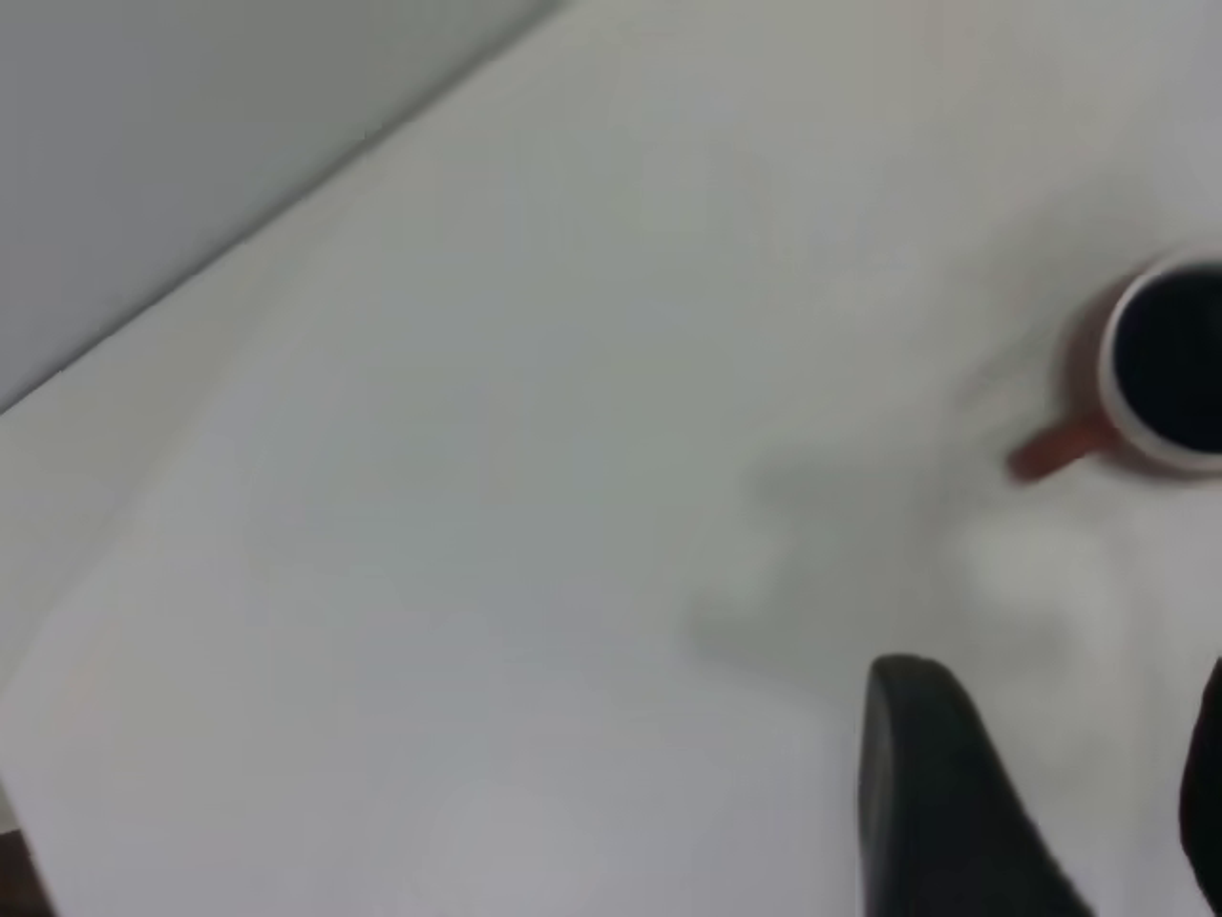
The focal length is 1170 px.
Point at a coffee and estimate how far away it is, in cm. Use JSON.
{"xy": [1169, 333], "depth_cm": 48.1}
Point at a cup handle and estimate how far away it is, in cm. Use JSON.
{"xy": [1075, 438], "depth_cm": 51.9}
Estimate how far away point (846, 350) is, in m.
0.56
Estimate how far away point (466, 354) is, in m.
0.61
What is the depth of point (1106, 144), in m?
0.54
